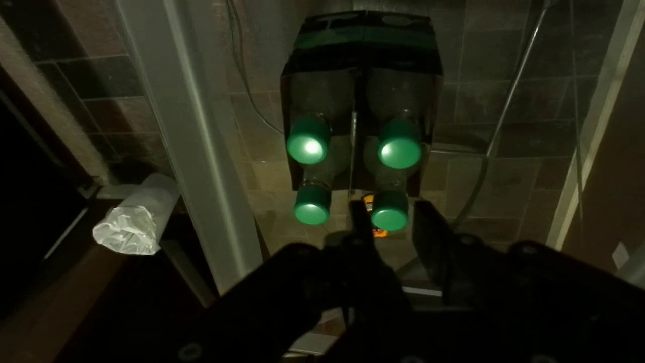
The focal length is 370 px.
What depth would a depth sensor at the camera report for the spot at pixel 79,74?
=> Roughly 1.35 m.
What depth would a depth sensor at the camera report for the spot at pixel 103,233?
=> Roughly 1.46 m.
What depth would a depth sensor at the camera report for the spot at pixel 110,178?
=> Roughly 1.73 m.
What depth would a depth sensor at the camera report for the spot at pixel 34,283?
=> Roughly 1.38 m.
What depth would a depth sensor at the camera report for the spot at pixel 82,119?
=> Roughly 1.50 m.
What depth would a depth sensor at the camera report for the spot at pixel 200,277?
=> Roughly 2.20 m.
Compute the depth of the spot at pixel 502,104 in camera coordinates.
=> Close to 1.17 m.
